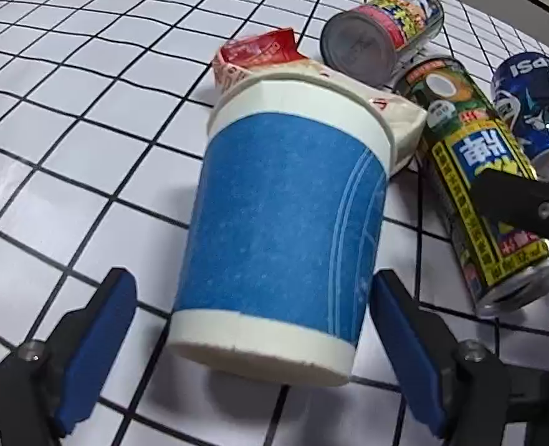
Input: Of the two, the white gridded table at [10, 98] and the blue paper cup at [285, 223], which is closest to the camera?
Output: the blue paper cup
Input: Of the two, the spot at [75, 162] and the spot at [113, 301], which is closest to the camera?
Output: the spot at [113, 301]
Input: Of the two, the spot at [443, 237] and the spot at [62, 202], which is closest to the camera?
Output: the spot at [62, 202]
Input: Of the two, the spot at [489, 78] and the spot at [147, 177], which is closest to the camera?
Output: the spot at [147, 177]
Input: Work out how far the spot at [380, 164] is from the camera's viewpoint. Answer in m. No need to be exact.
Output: around 0.12m
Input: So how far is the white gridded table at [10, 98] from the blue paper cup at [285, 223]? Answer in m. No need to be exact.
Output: around 0.19m
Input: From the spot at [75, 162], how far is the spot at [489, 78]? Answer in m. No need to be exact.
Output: around 0.34m
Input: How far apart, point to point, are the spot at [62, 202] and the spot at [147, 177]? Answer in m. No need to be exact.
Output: around 0.04m
